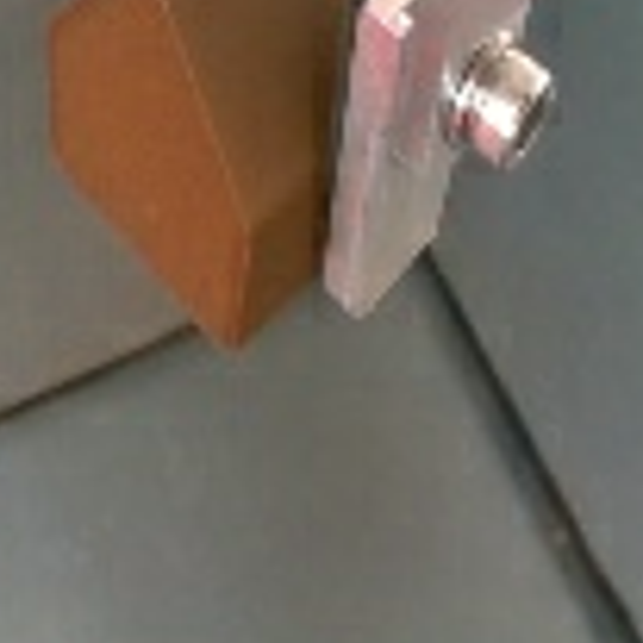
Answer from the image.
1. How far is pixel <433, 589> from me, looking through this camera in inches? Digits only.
12.2
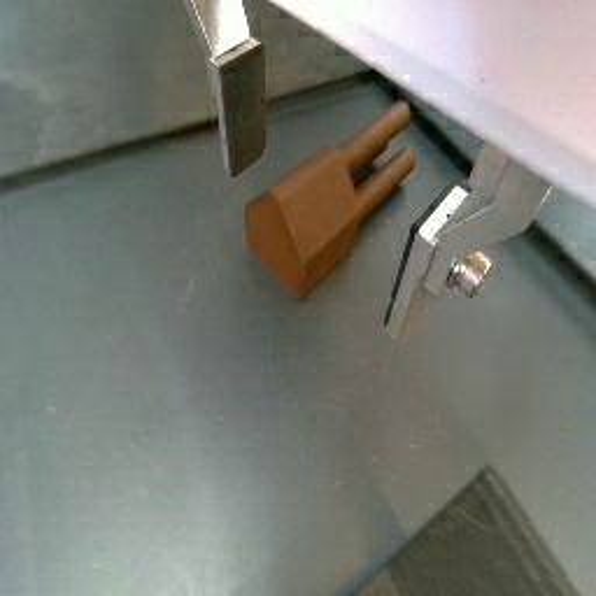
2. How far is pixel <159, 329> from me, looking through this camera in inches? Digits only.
6.4
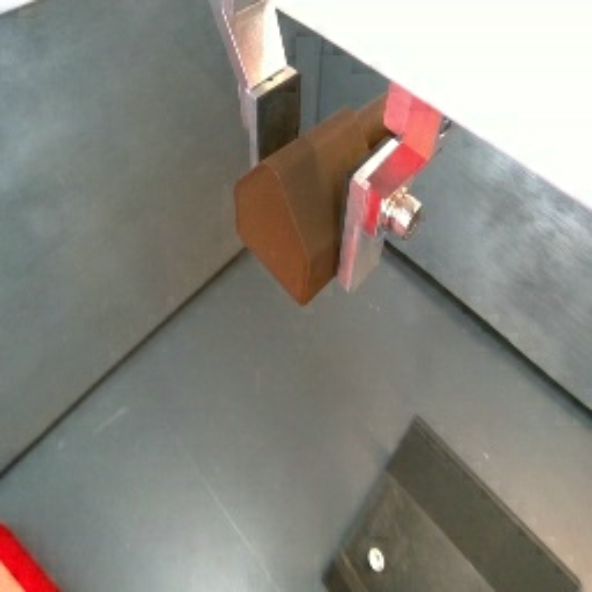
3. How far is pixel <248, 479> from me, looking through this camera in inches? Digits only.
11.0
